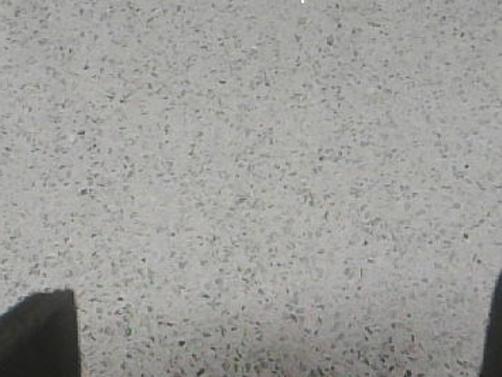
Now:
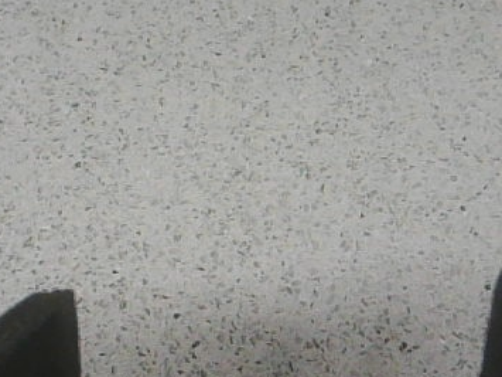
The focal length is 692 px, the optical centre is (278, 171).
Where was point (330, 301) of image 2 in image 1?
[334, 328]
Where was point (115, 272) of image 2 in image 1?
[120, 299]
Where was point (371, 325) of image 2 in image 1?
[375, 353]
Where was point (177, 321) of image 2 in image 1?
[182, 348]
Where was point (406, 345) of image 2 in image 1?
[411, 373]
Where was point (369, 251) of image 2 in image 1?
[373, 278]
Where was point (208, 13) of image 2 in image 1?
[213, 42]
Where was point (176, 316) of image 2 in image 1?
[180, 344]
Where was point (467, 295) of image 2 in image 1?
[471, 323]
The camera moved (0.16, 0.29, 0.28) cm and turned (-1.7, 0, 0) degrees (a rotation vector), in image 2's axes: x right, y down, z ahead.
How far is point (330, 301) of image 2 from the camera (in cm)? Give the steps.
In image 1: (334, 328)
Lens distortion: small
Corrected for the turn = (334, 328) rotated by (1.7, 0, 0) degrees = (334, 307)
Disparity in y = 307 − 301 = 6 px, too small to triangulate
Estimated depth ≈ 26.7 cm
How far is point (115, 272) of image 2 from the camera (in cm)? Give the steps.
In image 1: (120, 299)
Lens distortion: small
Corrected for the turn = (120, 299) rotated by (1.7, 0, 0) degrees = (121, 278)
Disparity in x = 121 − 115 = 6 px, too small to triangulate
Estimated depth ≈ 27.3 cm
